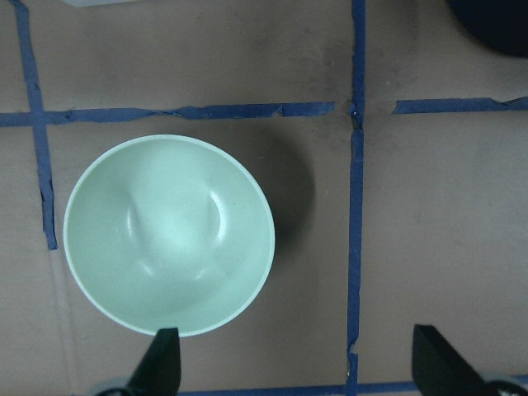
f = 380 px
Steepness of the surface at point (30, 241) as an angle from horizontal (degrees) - 0°
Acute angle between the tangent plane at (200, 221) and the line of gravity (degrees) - 84°
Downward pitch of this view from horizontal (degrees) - 78°
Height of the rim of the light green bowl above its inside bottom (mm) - 51 mm
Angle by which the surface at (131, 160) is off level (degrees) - 68°
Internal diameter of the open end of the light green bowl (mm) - 130 mm
